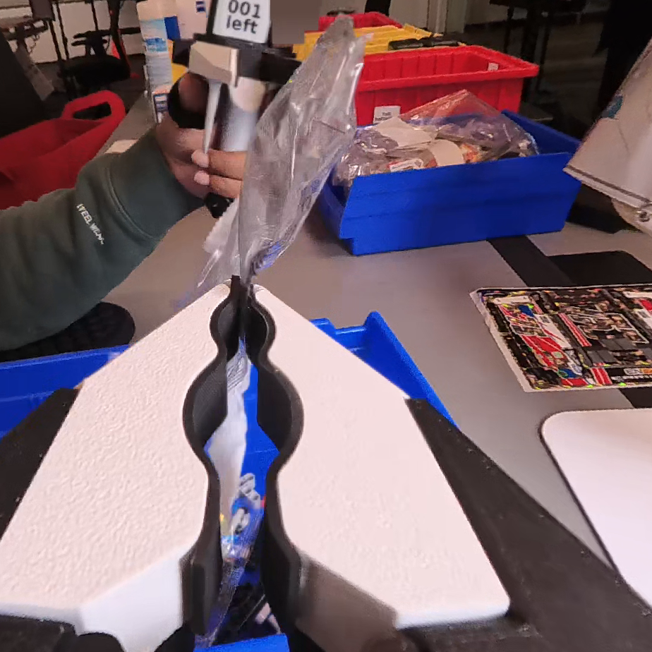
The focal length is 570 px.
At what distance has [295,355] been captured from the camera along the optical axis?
0.106m

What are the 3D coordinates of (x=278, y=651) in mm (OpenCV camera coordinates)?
(-20, 129, 221)

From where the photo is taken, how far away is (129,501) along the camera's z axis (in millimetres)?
73

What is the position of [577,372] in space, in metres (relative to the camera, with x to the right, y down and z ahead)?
(0.205, 0.041, 0.511)

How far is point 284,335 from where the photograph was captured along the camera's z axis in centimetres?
11.1

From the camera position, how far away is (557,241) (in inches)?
28.79

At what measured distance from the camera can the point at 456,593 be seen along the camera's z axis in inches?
2.66

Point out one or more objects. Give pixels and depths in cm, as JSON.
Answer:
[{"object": "sticker sheet", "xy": [597, 336], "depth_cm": 55.8}, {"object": "red bin", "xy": [435, 80], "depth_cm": 89.3}]

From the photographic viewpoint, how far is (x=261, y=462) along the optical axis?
412 millimetres

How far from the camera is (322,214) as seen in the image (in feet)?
2.661

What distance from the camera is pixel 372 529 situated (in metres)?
0.074
